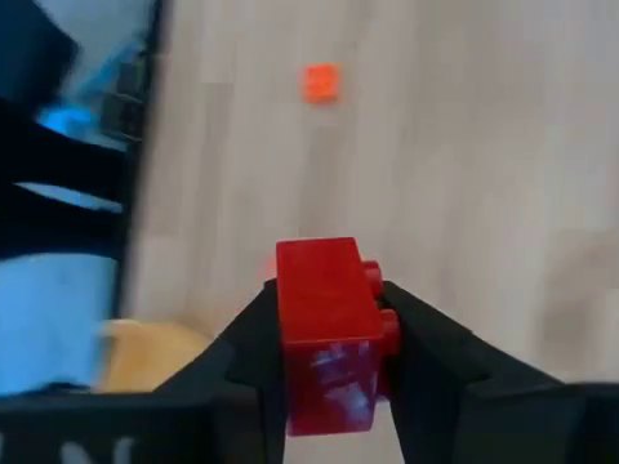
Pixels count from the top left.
The range from the camera to the spot at pixel (484,309) is 15 inches.
The camera depth at the red block located at (328,328) is 3 inches.
The camera is separated from the spot at pixel (143,190) by 19 inches.
Depth-wise, of the spot at pixel (43,409) and the spot at pixel (246,263), the nearer is the spot at pixel (43,409).
The spot at pixel (277,191) is at a depth of 17 inches.
The spot at pixel (288,80) is at a depth of 18 inches.
Looking through the camera, the spot at pixel (461,306) is about 16 inches away.
Between the spot at pixel (461,306) and the red block located at (328,328), the distance is 14 inches.
